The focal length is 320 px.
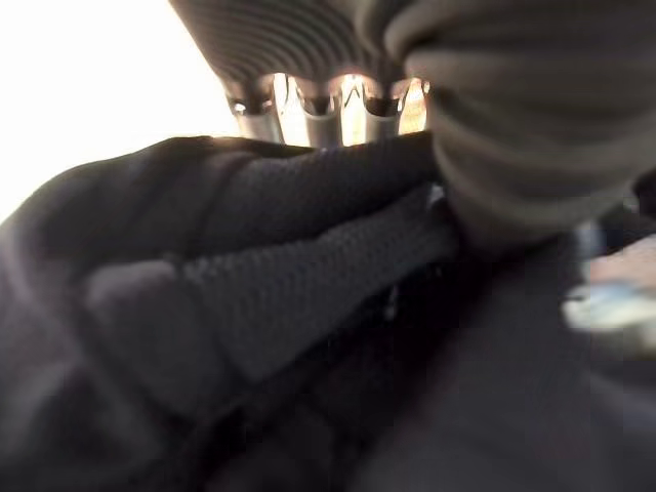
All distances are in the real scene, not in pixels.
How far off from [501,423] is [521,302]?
25 millimetres

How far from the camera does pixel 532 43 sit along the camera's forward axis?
0.127 feet

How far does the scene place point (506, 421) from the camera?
0.213ft

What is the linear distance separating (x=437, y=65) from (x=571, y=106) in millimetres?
19

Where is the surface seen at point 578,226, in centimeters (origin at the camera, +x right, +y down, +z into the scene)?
(4.7, -0.7, 6.2)

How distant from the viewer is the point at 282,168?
6.4 centimetres

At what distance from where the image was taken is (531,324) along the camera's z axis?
65 millimetres

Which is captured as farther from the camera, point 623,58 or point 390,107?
point 390,107

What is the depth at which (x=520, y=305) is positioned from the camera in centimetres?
6.6

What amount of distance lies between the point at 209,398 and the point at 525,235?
6.6 cm

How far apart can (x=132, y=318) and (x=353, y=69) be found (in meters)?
0.068

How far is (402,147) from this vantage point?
6.8cm

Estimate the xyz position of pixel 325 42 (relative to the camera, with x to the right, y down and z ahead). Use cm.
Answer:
(-0.2, -4.6, 6.7)

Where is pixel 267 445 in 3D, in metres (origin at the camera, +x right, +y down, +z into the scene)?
(-0.014, 0.036, 0.065)

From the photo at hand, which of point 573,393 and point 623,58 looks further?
point 573,393

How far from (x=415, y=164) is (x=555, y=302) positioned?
0.040 m

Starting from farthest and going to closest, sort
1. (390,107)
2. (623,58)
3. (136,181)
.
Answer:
(390,107) → (136,181) → (623,58)

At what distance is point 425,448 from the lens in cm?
6.2

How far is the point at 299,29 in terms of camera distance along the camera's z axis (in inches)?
2.54

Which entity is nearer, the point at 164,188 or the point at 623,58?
the point at 623,58

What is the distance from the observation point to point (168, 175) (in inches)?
2.44

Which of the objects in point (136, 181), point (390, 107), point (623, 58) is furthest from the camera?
point (390, 107)
